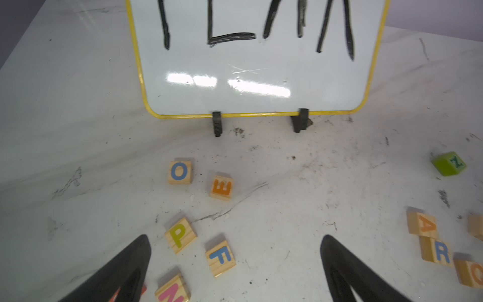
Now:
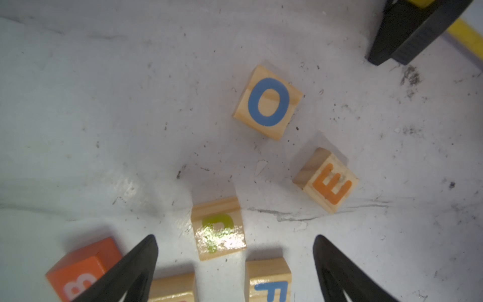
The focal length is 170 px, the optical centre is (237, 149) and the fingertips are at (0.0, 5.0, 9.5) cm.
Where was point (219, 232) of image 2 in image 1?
[179, 234]
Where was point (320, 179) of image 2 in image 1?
[215, 187]
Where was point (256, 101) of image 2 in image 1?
[174, 173]
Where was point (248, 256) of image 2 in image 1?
[206, 247]
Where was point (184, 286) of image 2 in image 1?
[174, 276]
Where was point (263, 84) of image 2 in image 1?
[174, 166]
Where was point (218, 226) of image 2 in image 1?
[177, 231]
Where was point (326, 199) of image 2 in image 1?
[222, 194]
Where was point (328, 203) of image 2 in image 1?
[225, 195]
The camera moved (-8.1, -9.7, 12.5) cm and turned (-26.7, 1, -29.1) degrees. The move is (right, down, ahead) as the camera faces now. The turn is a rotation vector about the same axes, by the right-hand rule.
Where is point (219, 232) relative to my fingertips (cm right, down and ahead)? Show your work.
In image 1: (179, 234)
Lens distortion: small
Without the rotation = (179, 234) rotated by (26.7, -1, 29.1) degrees = (167, 116)
Disparity in y = 116 - 232 = -116 px
Pixels from centre = 116 - 149 = -33 px
Depth = (focal length * move down - pixels from centre * move ahead) / disparity = (170 * (-9.7) - (-33) * 12.5) / (-116) = (-1649 - (-412.5)) / (-116) = -1236.5 / (-116) = 10.7 cm
Right of the camera ~ -1.1 cm
Down from the camera ~ 5.0 cm
From the fingertips = (right, down, depth) - fingertips = (-1.1, 5.0, 10.7) - (0.0, 5.0, 9.5) = (-1.1, 0.0, 1.2) cm
Between the fingers? maybe
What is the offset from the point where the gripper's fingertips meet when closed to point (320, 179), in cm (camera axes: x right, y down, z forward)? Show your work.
In image 1: (215, 187)
Lens distortion: small
Without the rotation = (215, 187) rotated by (26.7, -1, 29.1) degrees = (216, 93)
Disparity in x = 216 - 320 = -104 px
Pixels from centre = 216 - 237 = -21 px
Depth = (focal length * move right - pixels from centre * move ahead) / disparity = (170 * (-8.1) - (-21) * 12.5) / (-104) = (-1377 - (-262.5)) / (-104) = -1114.5 / (-104) = 10.7 cm
Right of the camera = (x - centre x) * depth / focal length = (320 - 237) * 10.7 / 170 = 5.2 cm
Down from the camera = (y - centre y) * depth / focal length = (179 - 149) * 10.7 / 170 = 1.9 cm
From the fingertips = (right, down, depth) - fingertips = (5.2, 1.9, 10.7) - (0.0, 5.0, 9.5) = (5.2, -3.1, 1.2) cm
Between the fingers? no
